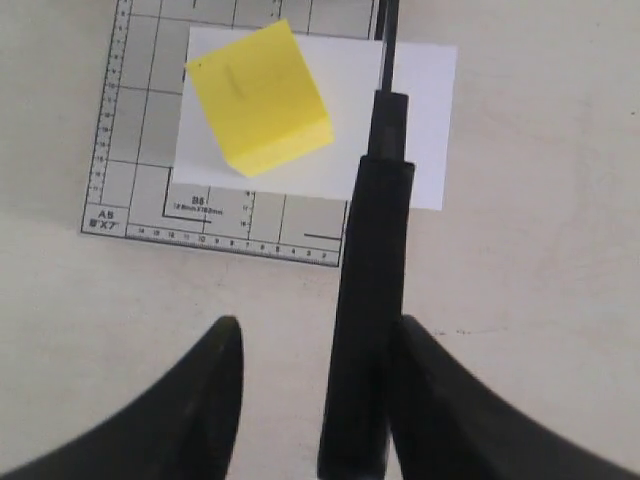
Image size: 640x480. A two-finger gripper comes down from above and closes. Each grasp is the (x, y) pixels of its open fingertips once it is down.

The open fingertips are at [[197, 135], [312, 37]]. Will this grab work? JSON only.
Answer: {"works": true}

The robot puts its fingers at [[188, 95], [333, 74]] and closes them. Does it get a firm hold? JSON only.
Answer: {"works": true}

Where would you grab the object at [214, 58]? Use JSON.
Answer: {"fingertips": [[202, 136], [330, 78]]}

